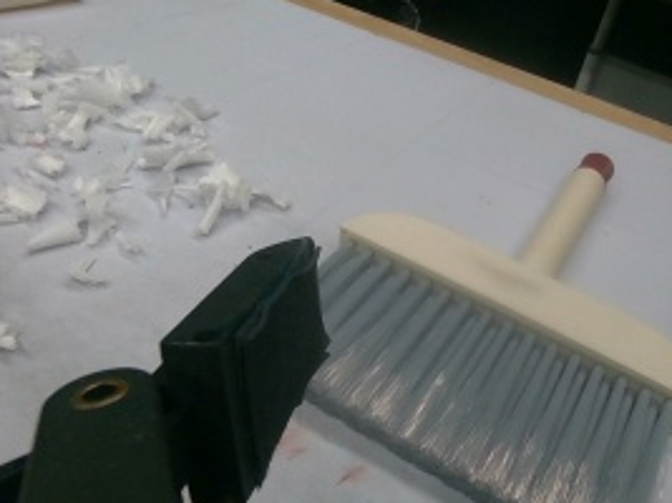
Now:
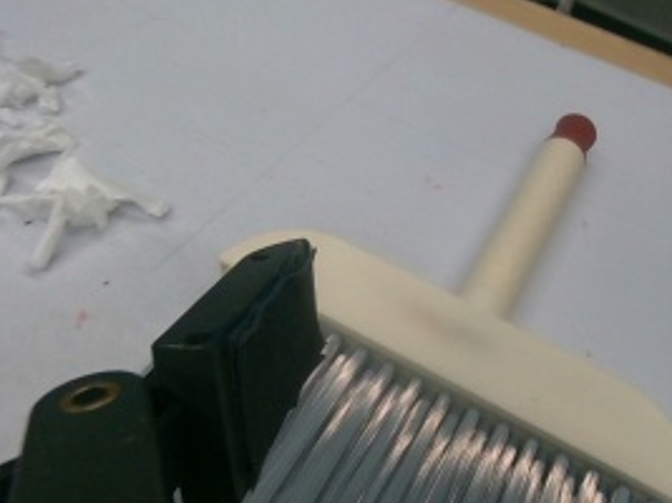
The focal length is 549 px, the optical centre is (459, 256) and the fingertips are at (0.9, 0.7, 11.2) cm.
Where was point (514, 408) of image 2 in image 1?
[563, 332]
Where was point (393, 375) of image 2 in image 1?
[470, 309]
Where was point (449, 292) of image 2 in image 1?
[509, 258]
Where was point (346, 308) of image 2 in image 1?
[433, 263]
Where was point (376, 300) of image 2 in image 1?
[456, 258]
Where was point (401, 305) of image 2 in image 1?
[474, 263]
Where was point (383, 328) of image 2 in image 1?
[463, 276]
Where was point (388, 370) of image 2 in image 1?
[466, 305]
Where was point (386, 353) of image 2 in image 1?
[466, 292]
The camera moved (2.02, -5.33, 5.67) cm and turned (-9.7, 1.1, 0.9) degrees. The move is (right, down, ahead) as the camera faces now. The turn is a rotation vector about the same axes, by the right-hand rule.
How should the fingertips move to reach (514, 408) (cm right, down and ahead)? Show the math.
Same point in image 1: (563, 332)
Lens distortion: small
Without the rotation = (563, 332) rotated by (9.7, -1.1, -0.9) degrees = (552, 237)
Shift in y = 237 - 408 = -171 px
Pixels from centre = 237 - 256 = -19 px
Depth = (focal length · move down - pixels from centre · move ahead) / shift = (549 · (-5.33) - (-19) · 5.67) / (-171) = (-2926.17 - (-107.73)) / (-171) = -2818.44 / (-171) = 16.5 cm
Right of the camera = (x - centre x) · depth / focal length = (514 - 459) · 16.5 / 549 = 1.7 cm
Down from the camera = (y - centre y) · depth / focal length = (408 - 256) · 16.5 / 549 = 4.6 cm
From the fingertips = (right, down, depth) - fingertips = (1.7, 4.6, 16.5) - (0.9, 0.7, 11.2) = (0.8, 3.9, 5.3) cm
Between the fingers? no
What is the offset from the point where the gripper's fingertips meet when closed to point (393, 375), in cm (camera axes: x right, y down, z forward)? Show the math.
Same point in image 1: (470, 309)
Lens distortion: small
Without the rotation = (470, 309) rotated by (9.7, -1.1, -0.9) degrees = (460, 216)
Shift in y = 216 - 375 = -159 px
Pixels from centre = 216 - 256 = -40 px
Depth = (focal length · move down - pixels from centre · move ahead) / shift = (549 · (-5.33) - (-40) · 5.67) / (-159) = (-2926.17 - (-226.8)) / (-159) = -2699.37 / (-159) = 17.0 cm
Right of the camera = (x - centre x) · depth / focal length = (393 - 459) · 17.0 / 549 = -2.0 cm
Down from the camera = (y - centre y) · depth / focal length = (375 - 256) · 17.0 / 549 = 3.7 cm
From the fingertips = (right, down, depth) - fingertips = (-2.0, 3.7, 17.0) - (0.9, 0.7, 11.2) = (-2.9, 3.0, 5.8) cm
Between the fingers? no
